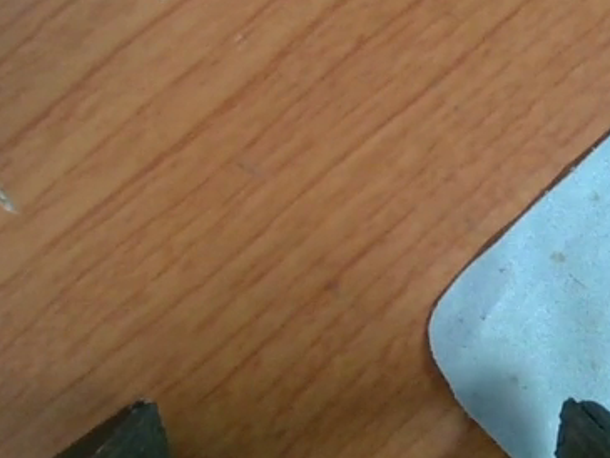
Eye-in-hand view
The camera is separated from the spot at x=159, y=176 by 101 millimetres.
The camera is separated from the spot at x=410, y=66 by 102 millimetres.
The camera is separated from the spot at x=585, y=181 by 102 millimetres.
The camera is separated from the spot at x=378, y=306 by 102 millimetres.
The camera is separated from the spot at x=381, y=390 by 102 millimetres.
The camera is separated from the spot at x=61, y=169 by 101 millimetres.
